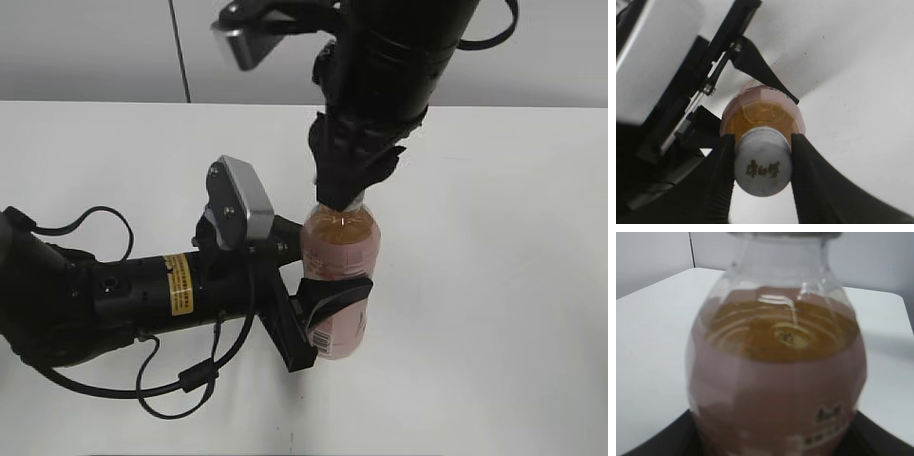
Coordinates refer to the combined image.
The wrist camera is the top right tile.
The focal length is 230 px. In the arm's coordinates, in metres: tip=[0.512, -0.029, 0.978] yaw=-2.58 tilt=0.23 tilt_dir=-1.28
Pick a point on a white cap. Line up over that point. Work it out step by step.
White cap: pixel (762, 161)
Going straight down, the gripper lands at: (764, 151)
Offset right in the picture ≈ -0.003 m
Offset up in the picture ≈ 0.002 m
Picture right, in the arm's axes = (cos(yaw), sin(yaw)) = (cos(-2.58), sin(-2.58)) = (-0.846, -0.533)
Picture up, in the arm's axes = (-sin(yaw), cos(yaw)) = (0.533, -0.846)
Move = offset right × picture right + offset up × picture up = -0.003 × (-0.846, -0.533) + 0.002 × (0.533, -0.846) = (0.004, 0.000) m
Goal = tip + move = (0.512, -0.029) + (0.004, 0.000) = (0.516, -0.029) m
Distance to move = √(0.004² + 0.000²) = 0.004 m
Lined up before moving (within 0.02 m)? 0.004 < 0.02, so yes
